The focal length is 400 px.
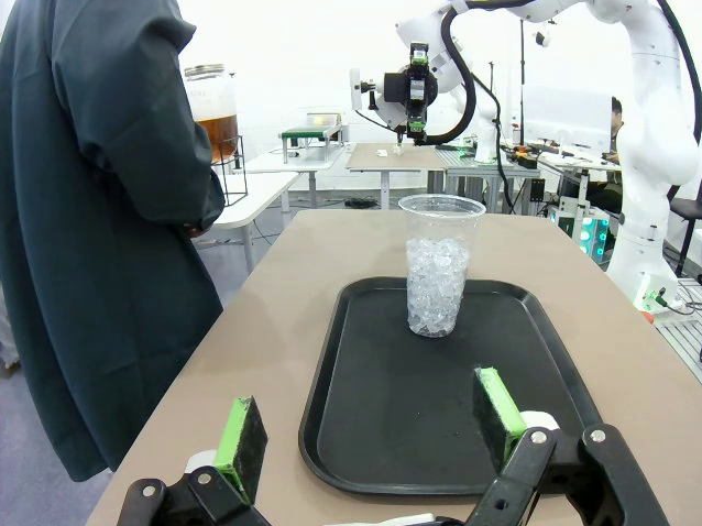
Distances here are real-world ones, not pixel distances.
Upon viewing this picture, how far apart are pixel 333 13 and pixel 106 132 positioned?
3433 mm

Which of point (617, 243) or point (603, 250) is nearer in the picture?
point (617, 243)

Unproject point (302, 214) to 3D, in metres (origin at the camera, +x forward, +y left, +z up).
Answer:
(0.888, 0.110, 0.110)

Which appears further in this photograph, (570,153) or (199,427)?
(570,153)

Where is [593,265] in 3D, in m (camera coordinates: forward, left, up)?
(0.615, -0.428, -0.003)

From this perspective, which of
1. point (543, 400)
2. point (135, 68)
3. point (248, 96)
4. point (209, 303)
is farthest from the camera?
point (248, 96)

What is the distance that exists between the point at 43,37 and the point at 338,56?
3.321 metres

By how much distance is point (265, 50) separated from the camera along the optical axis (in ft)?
10.579

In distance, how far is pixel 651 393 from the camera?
1.064ft

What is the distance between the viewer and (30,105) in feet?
0.973

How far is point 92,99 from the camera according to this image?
0.299 m

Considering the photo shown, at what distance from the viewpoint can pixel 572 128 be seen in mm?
2037

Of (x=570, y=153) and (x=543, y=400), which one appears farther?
(x=570, y=153)

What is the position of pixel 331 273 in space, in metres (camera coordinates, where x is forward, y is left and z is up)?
(0.605, 0.029, -0.016)

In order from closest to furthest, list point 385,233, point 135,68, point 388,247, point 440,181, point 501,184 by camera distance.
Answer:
point 135,68, point 388,247, point 385,233, point 501,184, point 440,181

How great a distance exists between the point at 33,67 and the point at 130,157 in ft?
0.569

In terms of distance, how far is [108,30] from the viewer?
290 millimetres

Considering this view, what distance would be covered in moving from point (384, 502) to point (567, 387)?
22.2 centimetres

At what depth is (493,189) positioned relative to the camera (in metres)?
2.348

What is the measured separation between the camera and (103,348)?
0.384 m

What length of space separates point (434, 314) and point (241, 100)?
3570 mm

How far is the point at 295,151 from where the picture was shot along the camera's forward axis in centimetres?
252.3

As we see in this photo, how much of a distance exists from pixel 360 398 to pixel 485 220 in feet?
1.930
